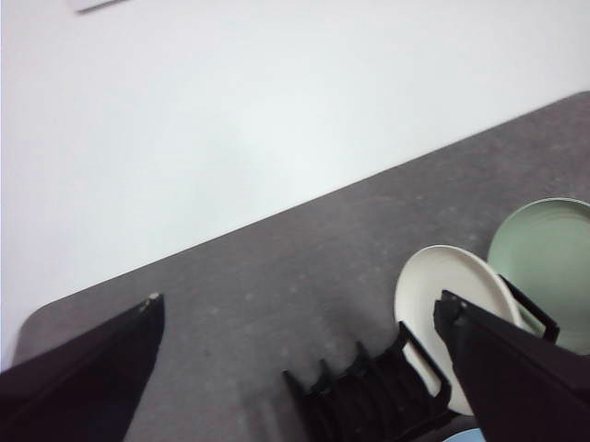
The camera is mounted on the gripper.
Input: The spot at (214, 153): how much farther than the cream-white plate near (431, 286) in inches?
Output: 10.1
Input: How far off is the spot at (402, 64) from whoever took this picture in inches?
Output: 34.0
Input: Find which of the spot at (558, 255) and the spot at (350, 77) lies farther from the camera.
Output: spot at (350, 77)
